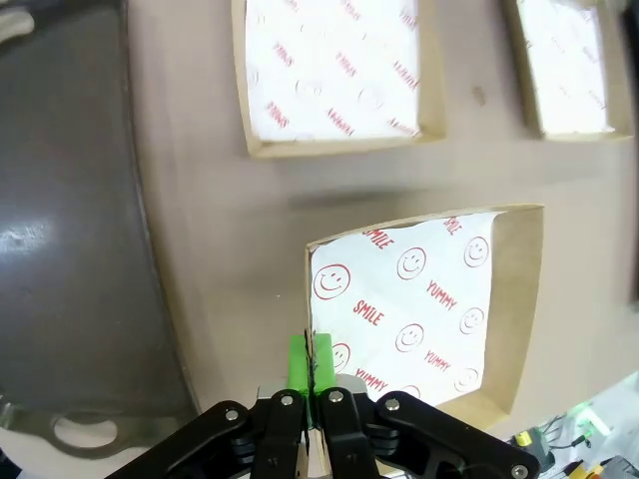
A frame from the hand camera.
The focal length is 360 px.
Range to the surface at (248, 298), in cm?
About 26.7 centimeters from the camera.
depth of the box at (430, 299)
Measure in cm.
Its depth is about 17.5 centimeters.
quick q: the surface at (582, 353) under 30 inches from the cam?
yes
